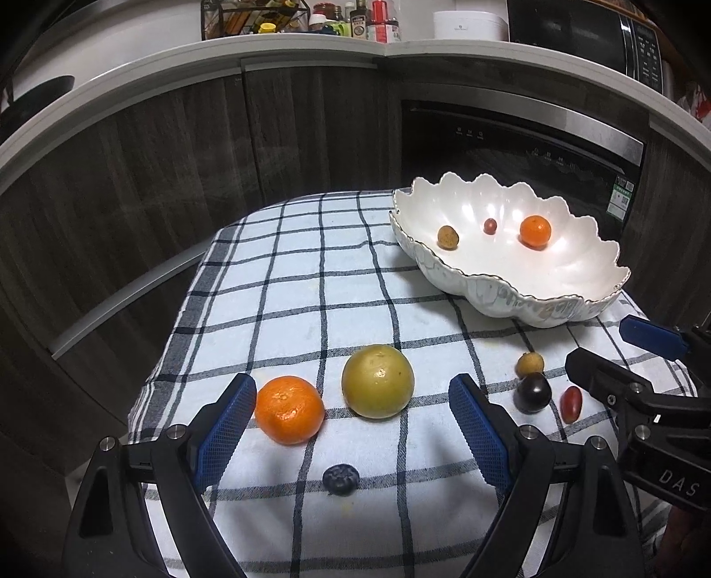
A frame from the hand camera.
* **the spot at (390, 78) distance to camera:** 53.8 cm
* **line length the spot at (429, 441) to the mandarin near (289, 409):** 9.2 cm
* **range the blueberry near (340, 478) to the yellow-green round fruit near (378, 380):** 6.3 cm
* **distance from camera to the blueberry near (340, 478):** 13.1 cm
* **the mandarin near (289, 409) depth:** 14.8 cm
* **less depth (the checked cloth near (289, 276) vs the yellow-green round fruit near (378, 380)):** the yellow-green round fruit
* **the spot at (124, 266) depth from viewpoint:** 37.3 cm
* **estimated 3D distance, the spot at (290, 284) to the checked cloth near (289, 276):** 1.5 cm
